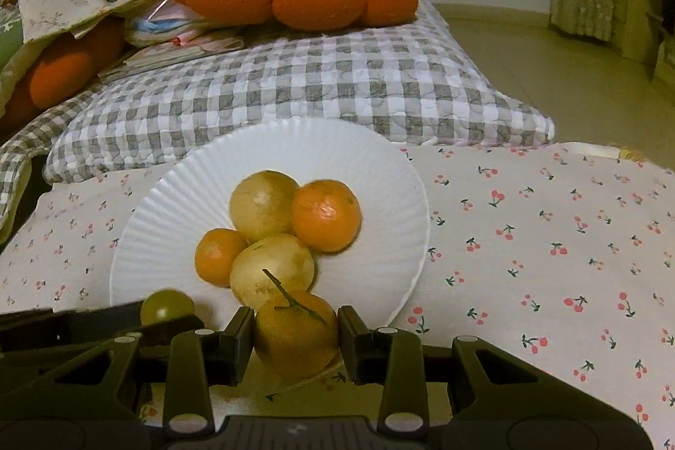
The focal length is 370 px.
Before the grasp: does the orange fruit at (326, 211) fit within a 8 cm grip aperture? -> Yes
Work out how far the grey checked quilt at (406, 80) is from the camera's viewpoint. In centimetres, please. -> 31.8 cm
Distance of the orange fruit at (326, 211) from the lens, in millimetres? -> 217 mm
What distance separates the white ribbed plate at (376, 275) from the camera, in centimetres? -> 20.3 cm
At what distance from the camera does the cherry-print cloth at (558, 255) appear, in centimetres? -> 21.4 cm
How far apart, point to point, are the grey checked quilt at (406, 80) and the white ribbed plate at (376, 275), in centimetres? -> 21.3 cm
